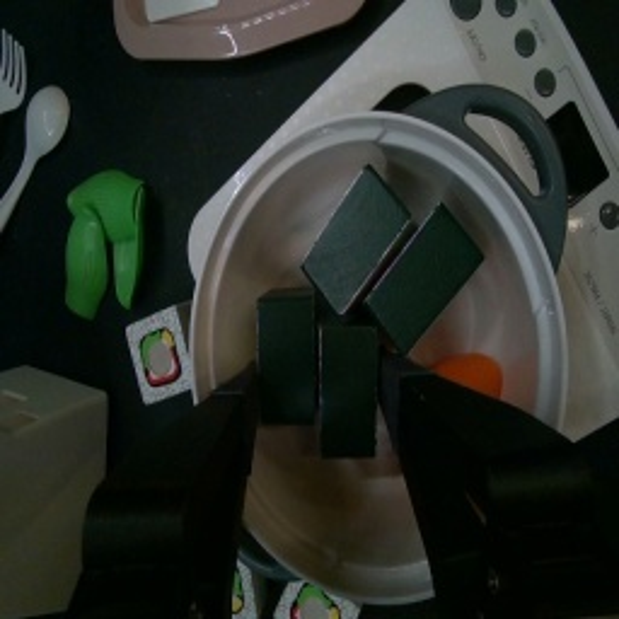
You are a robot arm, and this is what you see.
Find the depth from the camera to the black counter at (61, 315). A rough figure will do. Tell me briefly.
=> 26 centimetres.
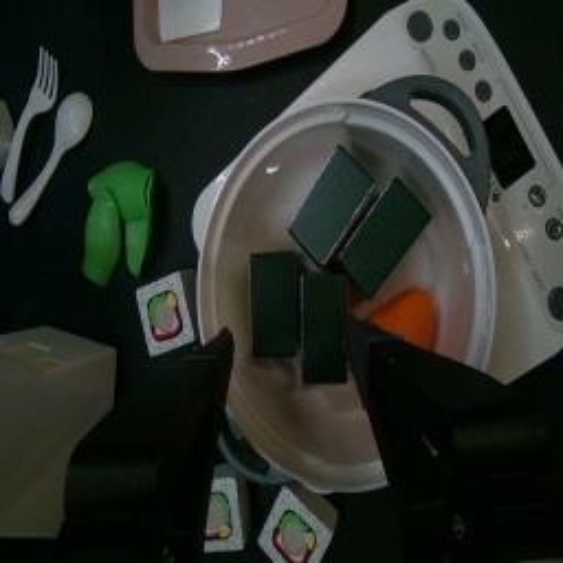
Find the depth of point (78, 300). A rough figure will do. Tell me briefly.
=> 28 centimetres.
